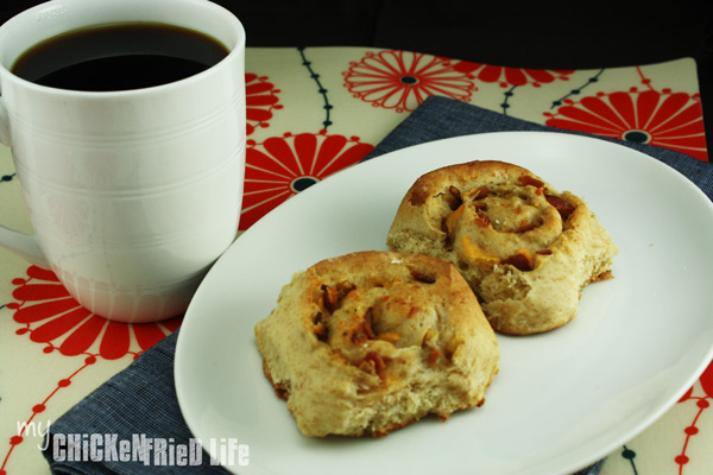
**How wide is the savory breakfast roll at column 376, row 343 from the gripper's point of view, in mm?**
78 millimeters.

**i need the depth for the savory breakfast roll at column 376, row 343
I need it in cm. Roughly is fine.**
41 centimeters.

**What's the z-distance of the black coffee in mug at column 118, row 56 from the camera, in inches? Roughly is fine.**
18 inches.

